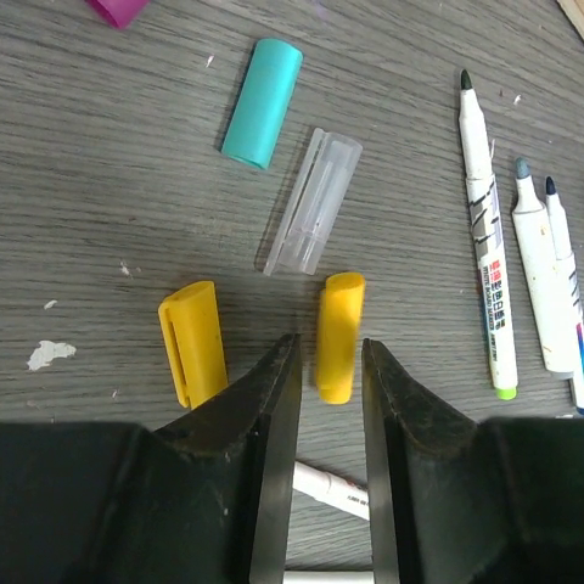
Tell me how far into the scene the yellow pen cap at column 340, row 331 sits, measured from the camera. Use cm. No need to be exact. The depth of the yellow pen cap at column 340, row 331 is 14 cm.
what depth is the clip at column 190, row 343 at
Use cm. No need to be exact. The clip at column 190, row 343 sits 12 cm from the camera.
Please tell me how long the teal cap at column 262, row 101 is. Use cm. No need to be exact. Based on the photo, the length of the teal cap at column 262, row 101 is estimated at 3 cm.
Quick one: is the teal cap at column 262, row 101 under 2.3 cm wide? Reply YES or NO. YES
